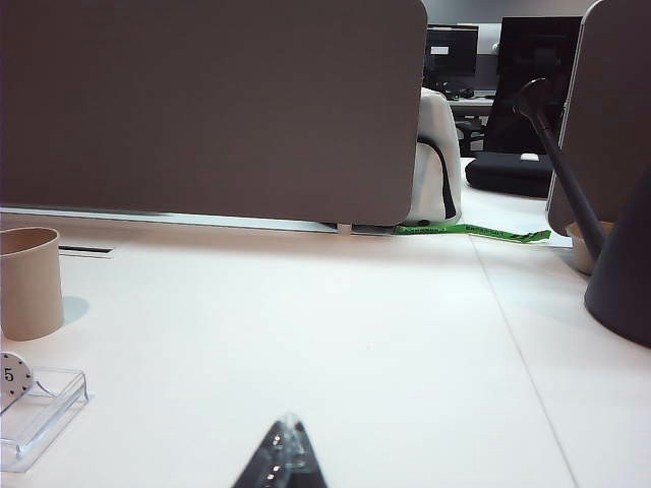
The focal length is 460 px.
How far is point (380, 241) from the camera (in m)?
0.708
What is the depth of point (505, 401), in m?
0.380
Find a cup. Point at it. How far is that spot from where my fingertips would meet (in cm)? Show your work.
Where the fingertips would meet: pixel (288, 422), depth: about 9.6 cm
Cup: pixel (31, 275), depth: about 42.7 cm
Forward = object depth - fingertip depth = 42.7 - 9.6 = 33.1 cm
Right of the fingertips: about -26.7 cm
Down from the fingertips: about -0.7 cm
Total distance = sqrt(forward^2 + right^2 + down^2) = sqrt(33.1^2 + (-26.7)^2 + (-0.7)^2) = 42.5 cm
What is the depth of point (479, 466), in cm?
31.8
